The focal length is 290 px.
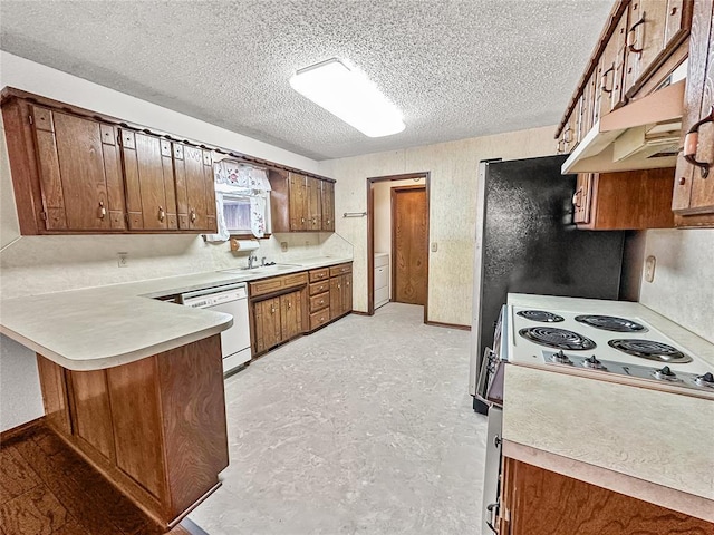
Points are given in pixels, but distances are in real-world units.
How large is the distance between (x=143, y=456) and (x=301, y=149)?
377 cm

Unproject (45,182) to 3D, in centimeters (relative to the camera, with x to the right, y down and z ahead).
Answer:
(-192, -53, 181)

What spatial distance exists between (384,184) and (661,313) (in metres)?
4.47

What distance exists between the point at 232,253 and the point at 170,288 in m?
1.15

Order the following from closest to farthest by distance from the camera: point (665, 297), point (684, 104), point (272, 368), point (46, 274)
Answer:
point (684, 104), point (665, 297), point (46, 274), point (272, 368)

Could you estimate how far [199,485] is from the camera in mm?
1411

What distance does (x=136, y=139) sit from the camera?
2.24 meters

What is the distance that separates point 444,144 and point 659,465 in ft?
12.9

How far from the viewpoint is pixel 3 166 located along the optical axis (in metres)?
1.85

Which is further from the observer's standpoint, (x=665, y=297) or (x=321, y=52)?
(x=321, y=52)

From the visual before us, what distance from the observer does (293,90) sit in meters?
2.35

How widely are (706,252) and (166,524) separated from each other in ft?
8.14

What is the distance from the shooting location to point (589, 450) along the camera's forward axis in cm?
58

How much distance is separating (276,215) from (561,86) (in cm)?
320

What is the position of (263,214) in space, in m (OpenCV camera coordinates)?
(-1.19, -0.68, 3.75)

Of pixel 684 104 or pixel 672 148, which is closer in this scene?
pixel 684 104

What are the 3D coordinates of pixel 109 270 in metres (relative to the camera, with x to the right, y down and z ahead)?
(-1.99, 0.02, 2.37)

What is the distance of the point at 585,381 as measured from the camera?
86 centimetres

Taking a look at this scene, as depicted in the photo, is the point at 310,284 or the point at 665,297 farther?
the point at 310,284

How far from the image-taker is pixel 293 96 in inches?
96.4

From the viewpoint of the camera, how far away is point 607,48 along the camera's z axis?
140 cm

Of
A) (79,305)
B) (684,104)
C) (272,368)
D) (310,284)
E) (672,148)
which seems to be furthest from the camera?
(310,284)

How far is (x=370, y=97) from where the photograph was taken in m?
2.29
